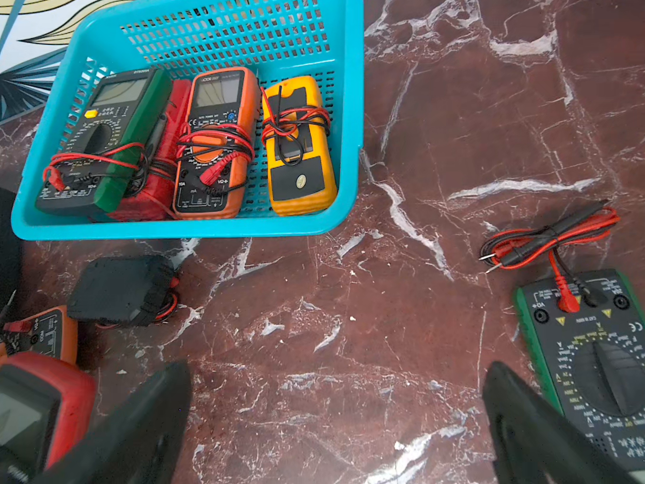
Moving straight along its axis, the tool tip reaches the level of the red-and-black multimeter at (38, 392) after 8.6 centimeters.
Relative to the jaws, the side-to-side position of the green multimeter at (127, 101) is 22.4 centimeters to the left.
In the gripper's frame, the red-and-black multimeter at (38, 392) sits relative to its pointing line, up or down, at 13.8 centimeters down.
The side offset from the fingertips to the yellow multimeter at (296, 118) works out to 4.0 centimeters to the left.
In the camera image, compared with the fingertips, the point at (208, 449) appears lower.
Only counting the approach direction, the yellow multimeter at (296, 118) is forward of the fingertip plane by 28.1 centimeters.
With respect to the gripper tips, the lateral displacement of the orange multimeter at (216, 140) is 12.8 centimeters to the left.
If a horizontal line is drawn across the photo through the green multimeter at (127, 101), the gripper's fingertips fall below it.
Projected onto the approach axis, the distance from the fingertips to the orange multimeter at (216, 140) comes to 27.6 centimeters.
